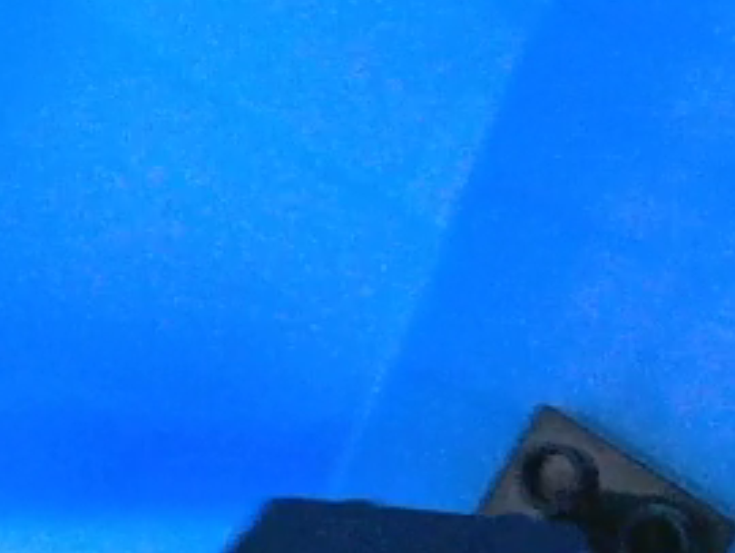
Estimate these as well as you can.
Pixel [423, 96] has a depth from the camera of 160mm.
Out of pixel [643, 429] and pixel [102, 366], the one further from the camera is pixel [643, 429].
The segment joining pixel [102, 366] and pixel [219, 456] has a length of 33mm.
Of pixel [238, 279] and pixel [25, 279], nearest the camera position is pixel [25, 279].
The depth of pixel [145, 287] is 127mm.
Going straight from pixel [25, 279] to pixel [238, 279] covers 35mm.
